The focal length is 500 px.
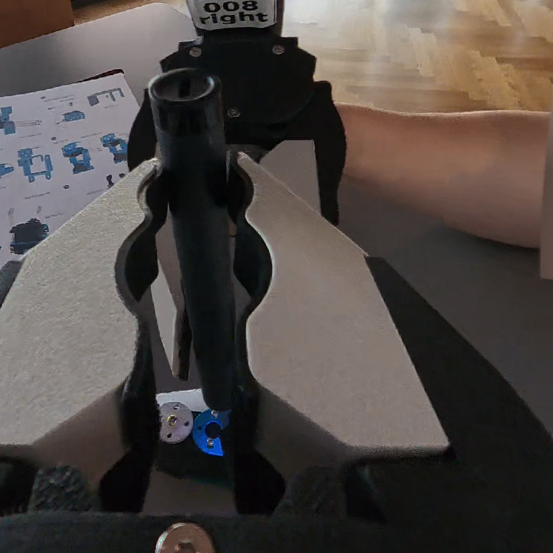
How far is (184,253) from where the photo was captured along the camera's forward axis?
0.459 ft

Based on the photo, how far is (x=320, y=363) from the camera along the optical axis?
0.08m

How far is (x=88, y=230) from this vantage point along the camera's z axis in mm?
98

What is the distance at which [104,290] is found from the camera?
0.09m

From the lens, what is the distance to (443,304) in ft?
1.25

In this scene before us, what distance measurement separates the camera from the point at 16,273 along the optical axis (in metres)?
0.09

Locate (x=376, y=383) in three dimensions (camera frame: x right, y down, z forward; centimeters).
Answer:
(1.3, 1.4, 7.7)

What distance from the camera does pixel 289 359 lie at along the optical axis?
3.10 inches

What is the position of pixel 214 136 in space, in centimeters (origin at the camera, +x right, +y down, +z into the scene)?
(-1.5, -3.3, 11.3)

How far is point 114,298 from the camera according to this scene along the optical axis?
84 mm

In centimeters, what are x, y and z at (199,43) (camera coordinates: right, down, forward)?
(-3.9, -11.6, 23.2)

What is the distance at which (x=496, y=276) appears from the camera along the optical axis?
401 millimetres
